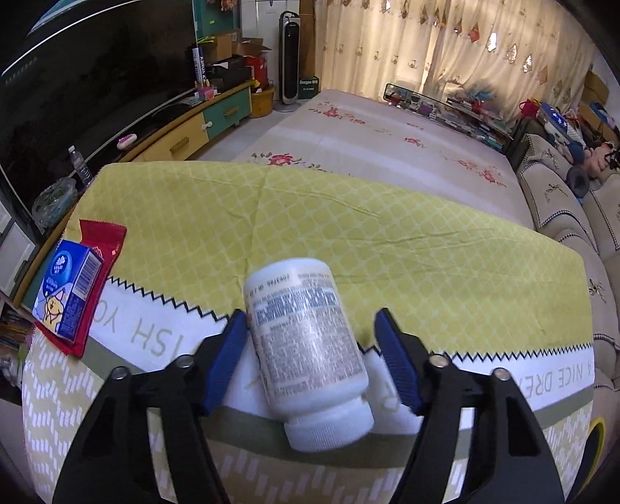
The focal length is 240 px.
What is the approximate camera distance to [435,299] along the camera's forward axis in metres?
0.132

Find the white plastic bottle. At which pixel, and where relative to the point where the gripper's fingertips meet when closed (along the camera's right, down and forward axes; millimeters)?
(306, 345), offset (0, -2, -47)

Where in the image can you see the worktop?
(426,248)

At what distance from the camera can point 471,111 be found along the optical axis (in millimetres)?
1513

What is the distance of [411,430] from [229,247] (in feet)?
0.505

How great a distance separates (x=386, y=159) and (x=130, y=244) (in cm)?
124.5

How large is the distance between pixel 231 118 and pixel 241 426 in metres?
1.864

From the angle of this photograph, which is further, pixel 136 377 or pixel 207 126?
pixel 207 126

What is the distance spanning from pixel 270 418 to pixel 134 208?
185 mm

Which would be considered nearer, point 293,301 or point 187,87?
point 293,301

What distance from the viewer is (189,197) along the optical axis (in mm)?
158

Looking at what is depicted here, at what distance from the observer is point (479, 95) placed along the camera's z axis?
4.814 ft

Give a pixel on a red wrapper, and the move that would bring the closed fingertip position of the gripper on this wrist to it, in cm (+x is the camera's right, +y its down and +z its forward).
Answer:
(107, 248), offset (-15.9, -4.1, 0.9)

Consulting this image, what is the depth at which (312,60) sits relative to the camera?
5.962ft

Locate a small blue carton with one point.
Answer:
(68, 297)

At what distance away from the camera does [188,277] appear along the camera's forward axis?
138 millimetres

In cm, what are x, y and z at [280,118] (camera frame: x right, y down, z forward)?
(-22.4, -112.6, 171.1)

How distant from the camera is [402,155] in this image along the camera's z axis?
1.191 m

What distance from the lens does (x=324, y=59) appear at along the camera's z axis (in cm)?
182.0

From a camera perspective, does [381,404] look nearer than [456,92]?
Yes

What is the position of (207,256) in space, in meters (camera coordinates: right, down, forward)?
(-0.064, 0.000, 0.144)
